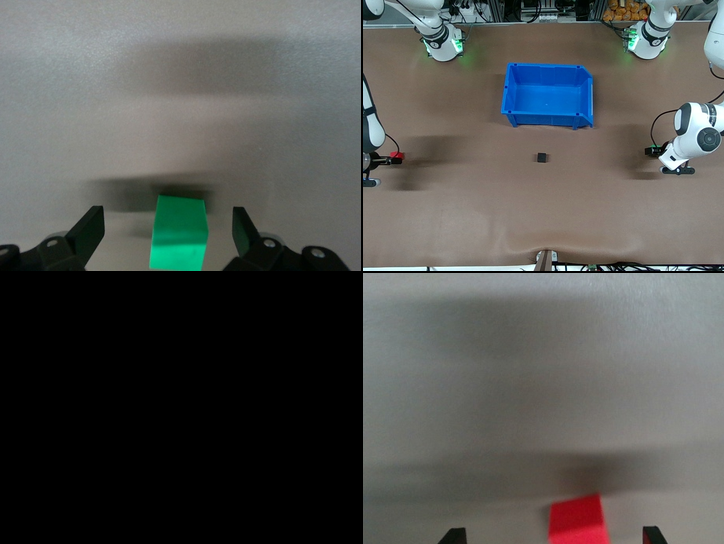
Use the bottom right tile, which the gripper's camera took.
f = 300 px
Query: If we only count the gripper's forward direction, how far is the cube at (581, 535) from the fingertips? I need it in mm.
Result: 19 millimetres
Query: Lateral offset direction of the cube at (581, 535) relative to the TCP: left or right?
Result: right
